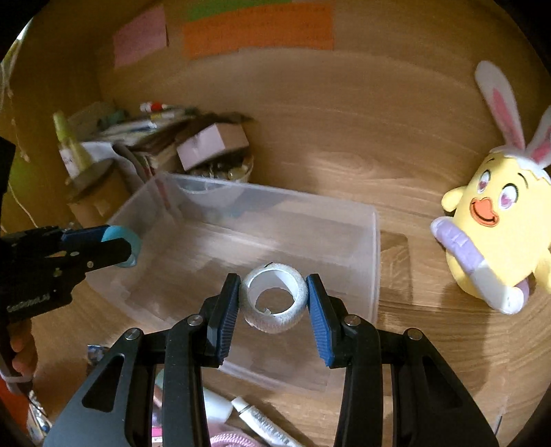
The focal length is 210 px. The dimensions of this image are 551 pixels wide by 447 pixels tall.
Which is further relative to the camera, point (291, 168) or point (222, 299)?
point (291, 168)

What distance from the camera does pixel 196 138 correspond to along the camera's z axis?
23.2cm

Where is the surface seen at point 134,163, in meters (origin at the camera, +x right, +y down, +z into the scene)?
(-0.173, -0.083, 0.220)

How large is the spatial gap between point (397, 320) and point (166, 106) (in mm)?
413

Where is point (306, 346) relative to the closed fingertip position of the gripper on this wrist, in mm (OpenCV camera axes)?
(30, 67, 37)

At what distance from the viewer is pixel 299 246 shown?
9.41 inches

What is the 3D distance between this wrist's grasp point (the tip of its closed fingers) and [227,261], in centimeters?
11.6

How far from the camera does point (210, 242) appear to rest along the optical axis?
25.5 centimetres

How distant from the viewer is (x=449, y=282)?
0.620 feet

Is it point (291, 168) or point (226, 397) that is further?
point (291, 168)

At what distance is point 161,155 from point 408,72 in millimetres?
316

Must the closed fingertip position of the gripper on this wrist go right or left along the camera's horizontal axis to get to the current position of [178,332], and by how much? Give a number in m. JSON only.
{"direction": "left", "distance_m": 0.035}

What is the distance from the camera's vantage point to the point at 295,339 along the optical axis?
17.2cm

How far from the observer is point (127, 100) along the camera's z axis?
282 mm

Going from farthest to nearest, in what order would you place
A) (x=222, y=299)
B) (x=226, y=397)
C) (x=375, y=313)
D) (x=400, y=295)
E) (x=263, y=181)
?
(x=263, y=181)
(x=400, y=295)
(x=226, y=397)
(x=375, y=313)
(x=222, y=299)

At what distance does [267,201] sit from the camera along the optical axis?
0.213 m

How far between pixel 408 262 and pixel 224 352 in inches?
9.40

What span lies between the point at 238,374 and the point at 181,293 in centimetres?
10.5

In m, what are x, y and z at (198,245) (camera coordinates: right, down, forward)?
(-0.090, 0.020, 0.252)

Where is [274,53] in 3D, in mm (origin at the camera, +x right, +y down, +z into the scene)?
(4, -210, 190)

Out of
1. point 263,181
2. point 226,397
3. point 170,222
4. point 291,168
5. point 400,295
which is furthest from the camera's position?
point 263,181

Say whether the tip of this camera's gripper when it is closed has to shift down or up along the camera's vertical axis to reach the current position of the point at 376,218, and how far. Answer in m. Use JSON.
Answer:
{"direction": "up", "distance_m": 0.045}

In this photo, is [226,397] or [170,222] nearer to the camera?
[226,397]

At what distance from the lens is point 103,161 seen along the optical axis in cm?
21.1

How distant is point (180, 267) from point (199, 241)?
0.136 feet

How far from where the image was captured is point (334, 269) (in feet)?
0.722

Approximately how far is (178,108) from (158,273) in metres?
0.242
